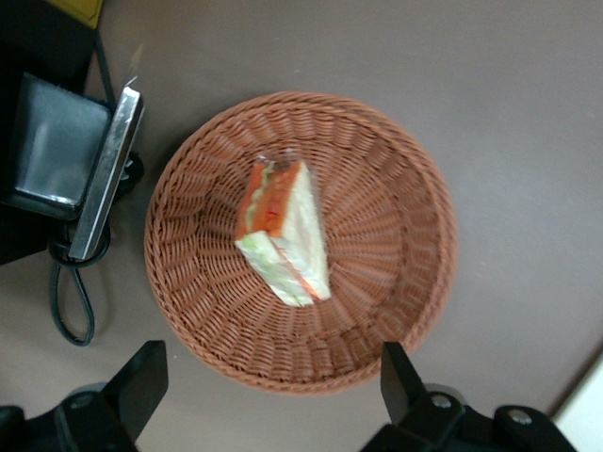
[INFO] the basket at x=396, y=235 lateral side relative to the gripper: right
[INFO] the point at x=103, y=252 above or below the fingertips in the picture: above
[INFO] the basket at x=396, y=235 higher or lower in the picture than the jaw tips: higher
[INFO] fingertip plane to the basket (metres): 0.22
